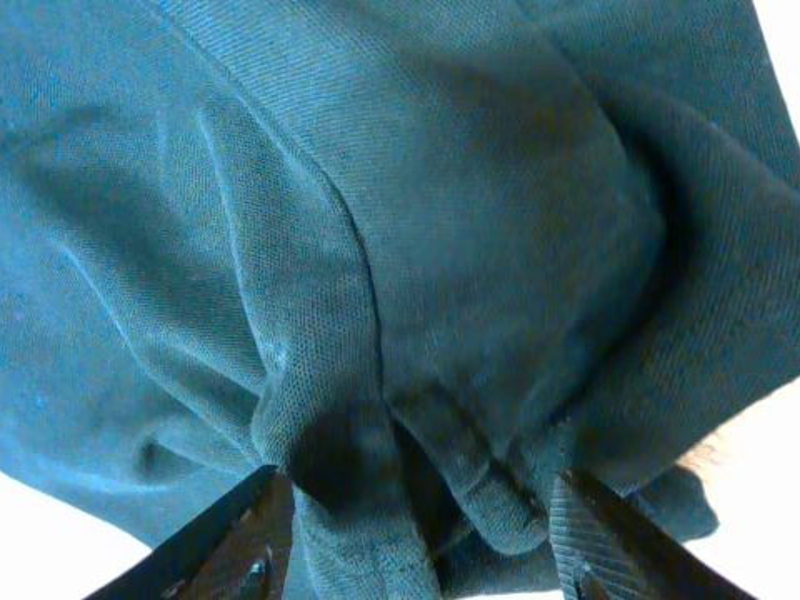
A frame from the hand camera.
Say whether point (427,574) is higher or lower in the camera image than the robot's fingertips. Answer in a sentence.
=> In the camera image, point (427,574) appears lower than the robot's fingertips.
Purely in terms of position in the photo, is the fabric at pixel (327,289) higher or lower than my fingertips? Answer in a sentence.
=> The fabric at pixel (327,289) is higher in the photo.
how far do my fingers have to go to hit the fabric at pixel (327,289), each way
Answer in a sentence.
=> The move is 0.8 inches to the left, 1.0 inches up and 1.2 inches forward.
